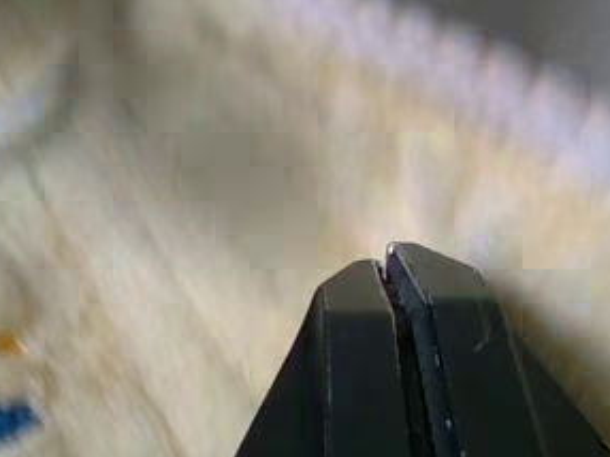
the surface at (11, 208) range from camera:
14 centimeters
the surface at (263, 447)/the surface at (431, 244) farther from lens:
the surface at (431, 244)
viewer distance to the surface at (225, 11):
15 centimeters
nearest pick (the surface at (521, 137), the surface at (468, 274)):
the surface at (468, 274)
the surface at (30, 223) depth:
14 centimeters
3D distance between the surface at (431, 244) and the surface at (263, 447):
4 centimeters
